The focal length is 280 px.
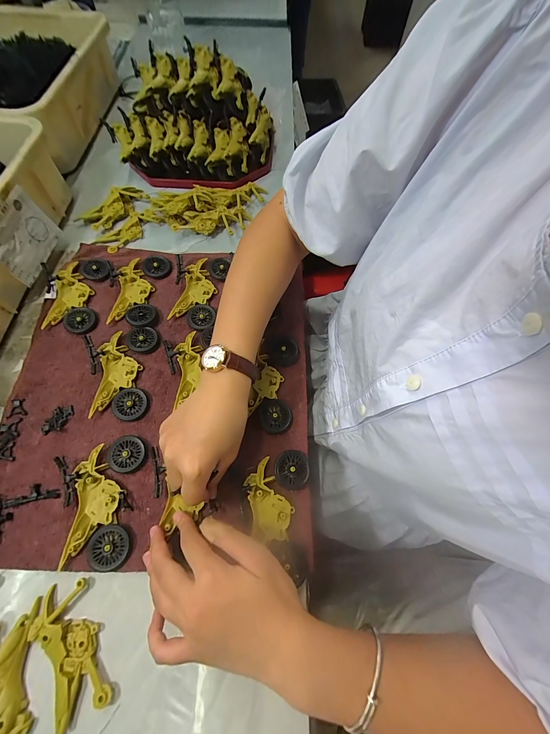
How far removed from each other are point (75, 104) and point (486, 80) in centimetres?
61.9

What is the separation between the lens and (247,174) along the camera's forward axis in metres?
0.481

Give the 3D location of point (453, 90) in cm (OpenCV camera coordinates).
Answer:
(10.3, -16.0, 16.3)

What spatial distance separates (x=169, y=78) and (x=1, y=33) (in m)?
0.320

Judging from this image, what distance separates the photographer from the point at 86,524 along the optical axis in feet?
0.881

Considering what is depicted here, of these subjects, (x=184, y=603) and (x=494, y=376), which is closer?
(x=494, y=376)

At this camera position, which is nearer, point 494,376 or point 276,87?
point 494,376

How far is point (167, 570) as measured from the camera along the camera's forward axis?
0.736 feet

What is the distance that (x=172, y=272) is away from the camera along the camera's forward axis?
1.312 ft

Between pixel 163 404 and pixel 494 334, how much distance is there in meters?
0.309

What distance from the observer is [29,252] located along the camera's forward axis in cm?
37.0

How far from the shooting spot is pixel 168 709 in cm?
22.8

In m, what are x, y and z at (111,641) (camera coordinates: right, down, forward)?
(-0.141, 0.237, 0.244)

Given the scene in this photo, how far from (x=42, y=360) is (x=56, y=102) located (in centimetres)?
35.6

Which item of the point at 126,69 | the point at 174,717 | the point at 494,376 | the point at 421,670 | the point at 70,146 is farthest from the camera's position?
the point at 126,69

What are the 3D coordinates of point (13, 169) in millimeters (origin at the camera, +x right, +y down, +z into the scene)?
(-312, -235, 336)

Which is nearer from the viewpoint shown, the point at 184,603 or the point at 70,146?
the point at 184,603

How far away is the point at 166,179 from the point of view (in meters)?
0.469

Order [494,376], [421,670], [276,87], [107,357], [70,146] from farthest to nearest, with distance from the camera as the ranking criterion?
[276,87]
[70,146]
[107,357]
[421,670]
[494,376]

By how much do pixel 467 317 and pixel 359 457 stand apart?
0.573 ft

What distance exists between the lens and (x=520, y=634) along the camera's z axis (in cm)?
17.3

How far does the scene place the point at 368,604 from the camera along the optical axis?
0.346 meters

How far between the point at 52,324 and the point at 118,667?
0.360m
